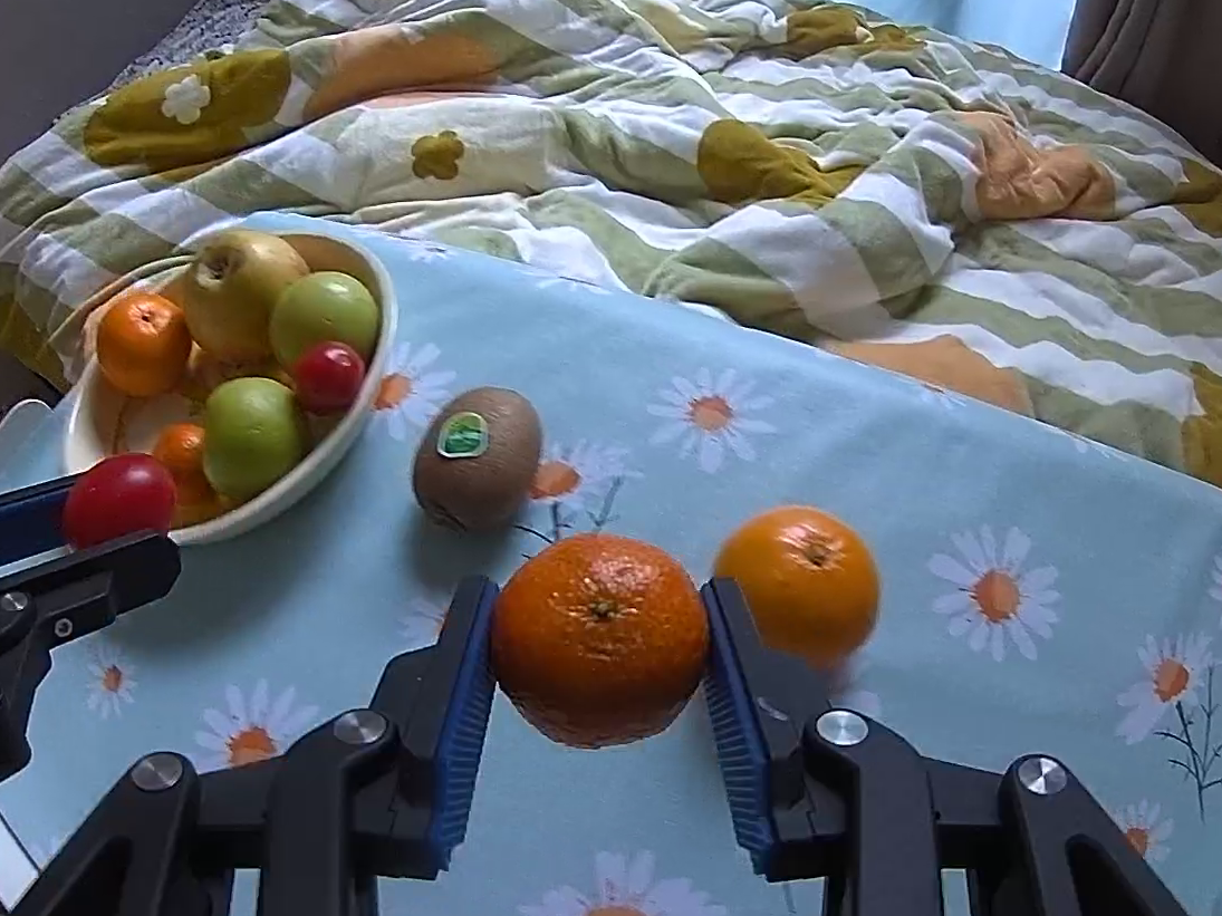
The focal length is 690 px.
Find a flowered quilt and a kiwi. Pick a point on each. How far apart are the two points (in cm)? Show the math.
Flowered quilt: at (911, 200), depth ≈ 57.8 cm
Kiwi: at (477, 462), depth ≈ 25.3 cm
Gap in the image plane ≈ 41.4 cm
Depth gap = 57.8 - 25.3 = 32.5 cm
Straight-line distance = √(gap in the image plane² + depth gap²) = √(41.4² + 32.5²) = 52.6 cm
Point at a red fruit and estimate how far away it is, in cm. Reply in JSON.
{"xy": [130, 492], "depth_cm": 14.2}
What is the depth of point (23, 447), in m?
0.305
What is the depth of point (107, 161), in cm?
74.5
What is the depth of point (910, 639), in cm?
23.0
